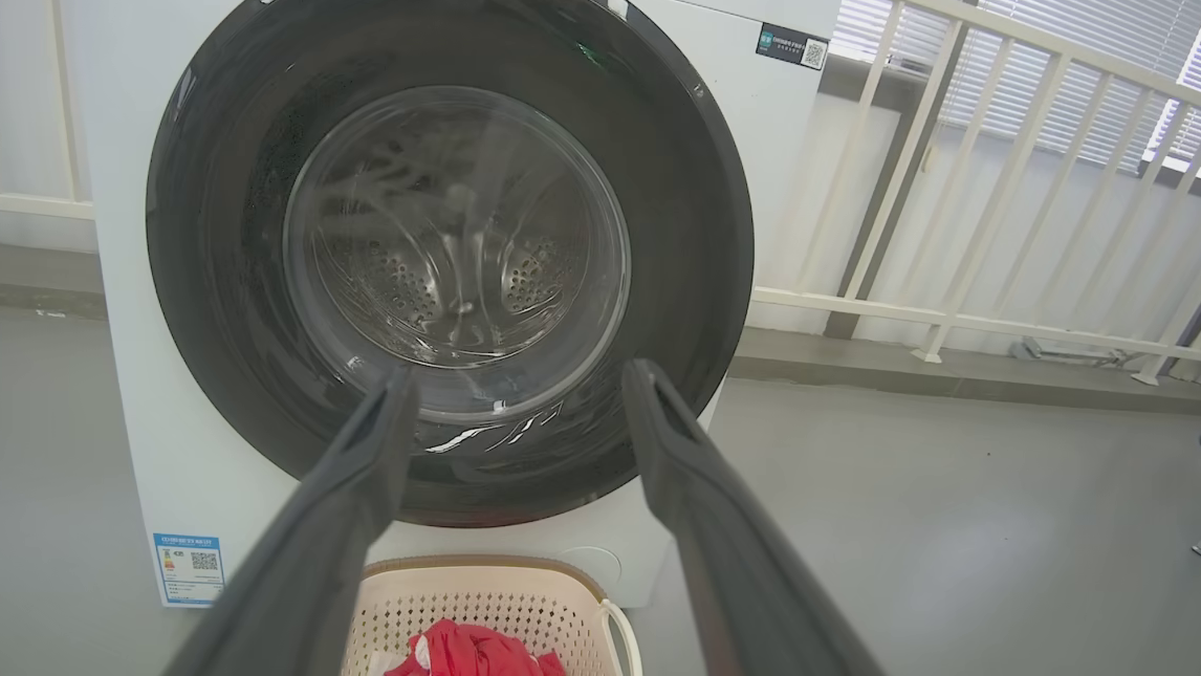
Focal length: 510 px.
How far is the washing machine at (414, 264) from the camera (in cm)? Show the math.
Real span ≈ 56.6 cm
Edges: (102, 264), (754, 264)
Span in the image = 754 − 102 = 652 px
Depth = focal length × real span ÷ span in the image = 510 × 56.6 ÷ 652 = 44.3 cm
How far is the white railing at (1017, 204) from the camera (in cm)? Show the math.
Real span ≈ 84.7 cm
Edges: (979, 330), (1068, 41)
Span in the image = √((1068 − 979)² + (330 − 41)²) = 302 px
Depth = focal length × real span ÷ span in the image = 510 × 84.7 ÷ 302 = 143.0 cm
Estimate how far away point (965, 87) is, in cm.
139.2
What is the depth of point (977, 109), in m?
1.39
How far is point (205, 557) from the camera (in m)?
0.56
